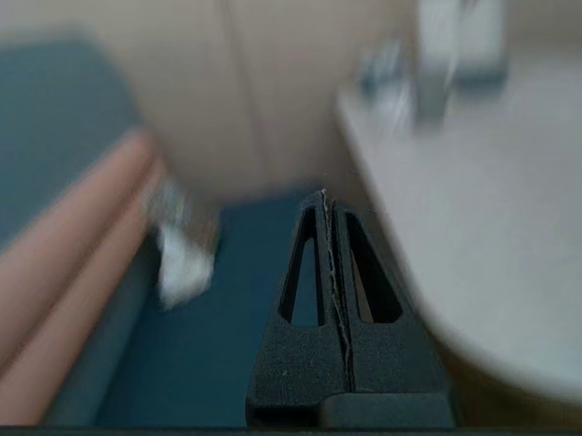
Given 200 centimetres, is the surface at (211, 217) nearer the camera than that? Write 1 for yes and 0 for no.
1

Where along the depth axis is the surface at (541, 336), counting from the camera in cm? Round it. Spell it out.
Thirty-four centimetres

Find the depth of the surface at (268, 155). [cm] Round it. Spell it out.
One hundred fifty-three centimetres

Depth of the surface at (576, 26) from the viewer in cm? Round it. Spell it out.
One hundred twenty-three centimetres

